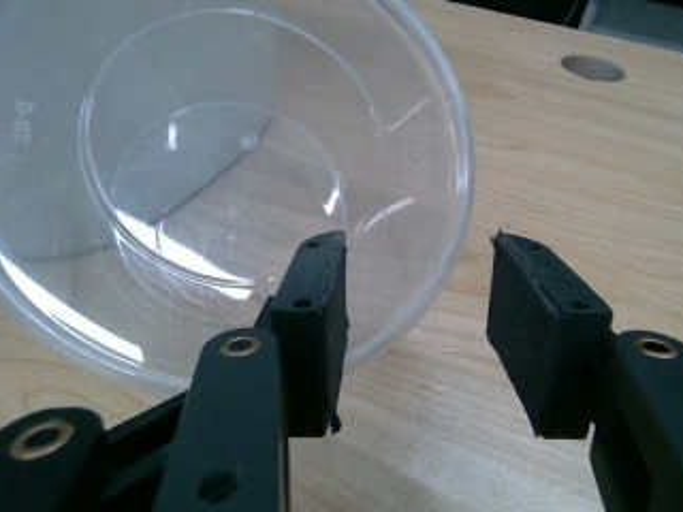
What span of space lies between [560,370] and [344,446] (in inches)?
3.23

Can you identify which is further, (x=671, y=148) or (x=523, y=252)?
(x=671, y=148)

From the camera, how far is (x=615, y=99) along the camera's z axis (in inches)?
12.05

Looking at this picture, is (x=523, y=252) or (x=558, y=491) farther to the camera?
(x=558, y=491)

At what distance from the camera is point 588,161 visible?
0.815 feet

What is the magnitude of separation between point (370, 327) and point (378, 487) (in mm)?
54

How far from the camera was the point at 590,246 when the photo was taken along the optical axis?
19.9 cm

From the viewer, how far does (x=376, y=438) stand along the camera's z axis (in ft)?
0.456

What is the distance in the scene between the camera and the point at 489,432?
0.460ft

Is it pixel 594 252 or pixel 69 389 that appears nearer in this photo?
pixel 69 389

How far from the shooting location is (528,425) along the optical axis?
141 millimetres

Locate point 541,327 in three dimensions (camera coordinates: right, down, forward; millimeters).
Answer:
(34, 12, 77)

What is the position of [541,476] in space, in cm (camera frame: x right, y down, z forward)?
(5.8, 6.5, 13.0)

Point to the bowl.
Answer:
(195, 161)

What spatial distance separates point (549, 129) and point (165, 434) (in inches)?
10.81

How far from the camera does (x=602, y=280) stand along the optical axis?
18.5 cm

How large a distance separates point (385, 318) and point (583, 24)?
5.584ft

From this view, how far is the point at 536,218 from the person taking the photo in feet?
0.695
